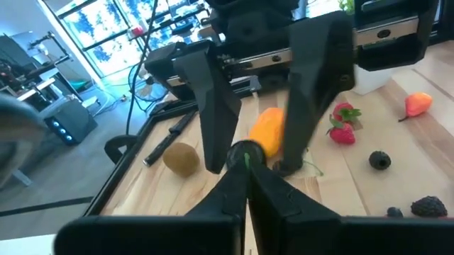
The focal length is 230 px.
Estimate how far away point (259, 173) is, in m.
0.087
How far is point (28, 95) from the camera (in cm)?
303.2
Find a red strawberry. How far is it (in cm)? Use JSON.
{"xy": [341, 131], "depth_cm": 34.1}
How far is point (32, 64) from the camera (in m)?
3.358
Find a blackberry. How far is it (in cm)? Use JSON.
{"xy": [379, 158], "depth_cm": 28.8}
